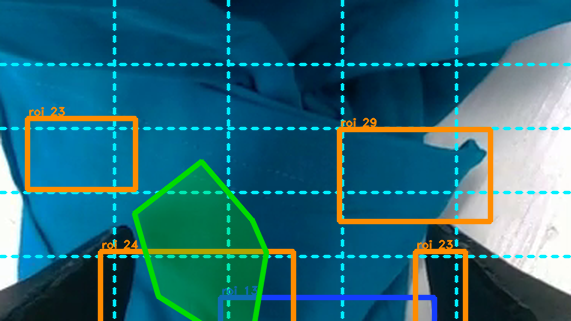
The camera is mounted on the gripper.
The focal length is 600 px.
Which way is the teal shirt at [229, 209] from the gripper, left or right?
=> left
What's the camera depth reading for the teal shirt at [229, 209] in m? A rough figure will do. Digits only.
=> 0.15
